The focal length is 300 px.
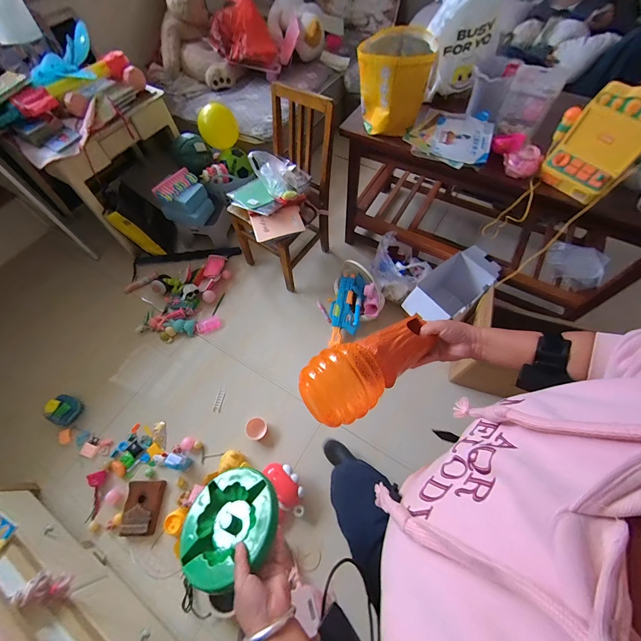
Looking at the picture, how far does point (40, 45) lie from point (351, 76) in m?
1.796

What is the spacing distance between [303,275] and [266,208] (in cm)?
59.2

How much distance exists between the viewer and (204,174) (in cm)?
159.0

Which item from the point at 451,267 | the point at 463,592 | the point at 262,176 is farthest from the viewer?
the point at 451,267

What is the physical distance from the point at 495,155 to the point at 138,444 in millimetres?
1856

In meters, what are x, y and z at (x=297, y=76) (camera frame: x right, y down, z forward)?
(-0.172, -1.823, 2.226)

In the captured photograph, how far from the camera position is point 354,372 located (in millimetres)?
425

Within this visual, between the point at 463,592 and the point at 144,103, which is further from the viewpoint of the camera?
the point at 144,103

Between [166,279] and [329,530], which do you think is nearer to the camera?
[329,530]

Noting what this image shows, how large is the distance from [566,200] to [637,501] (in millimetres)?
1305

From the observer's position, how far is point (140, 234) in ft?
5.346

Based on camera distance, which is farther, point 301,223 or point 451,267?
point 451,267

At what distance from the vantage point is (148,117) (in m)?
1.566

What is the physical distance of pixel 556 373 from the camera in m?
0.413

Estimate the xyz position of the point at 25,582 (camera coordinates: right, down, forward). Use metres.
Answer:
(-0.828, 0.738, 0.838)

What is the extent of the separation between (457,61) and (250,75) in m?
1.472

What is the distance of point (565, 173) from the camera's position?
1020 millimetres

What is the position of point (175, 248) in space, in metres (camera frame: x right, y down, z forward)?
(-0.852, -0.423, 1.754)

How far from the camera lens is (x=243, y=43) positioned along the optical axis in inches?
74.12

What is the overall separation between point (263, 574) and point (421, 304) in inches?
45.90

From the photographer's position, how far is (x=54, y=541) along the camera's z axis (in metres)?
1.015

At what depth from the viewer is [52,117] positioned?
135.0 centimetres

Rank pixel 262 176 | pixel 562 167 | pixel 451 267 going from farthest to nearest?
pixel 451 267
pixel 262 176
pixel 562 167
